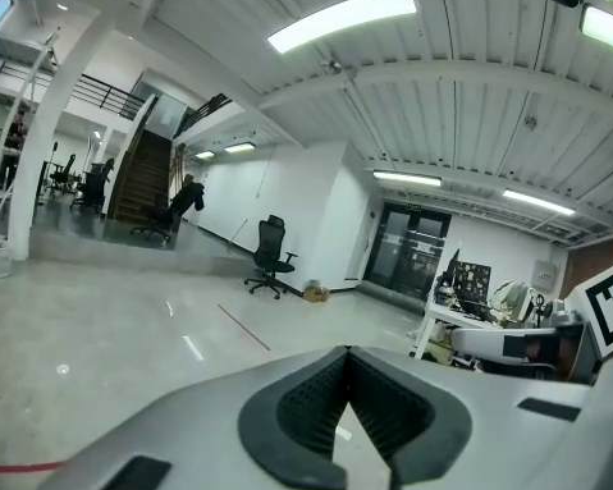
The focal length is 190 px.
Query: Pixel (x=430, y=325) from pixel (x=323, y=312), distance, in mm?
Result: About 1695 mm
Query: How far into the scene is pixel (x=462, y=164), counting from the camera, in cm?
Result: About 234.1 cm
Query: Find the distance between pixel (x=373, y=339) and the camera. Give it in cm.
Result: About 210.8 cm
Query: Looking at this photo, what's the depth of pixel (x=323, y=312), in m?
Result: About 2.675 m
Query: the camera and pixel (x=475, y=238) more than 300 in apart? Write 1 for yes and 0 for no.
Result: 0
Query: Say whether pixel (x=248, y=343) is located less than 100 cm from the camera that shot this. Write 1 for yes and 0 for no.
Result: 0
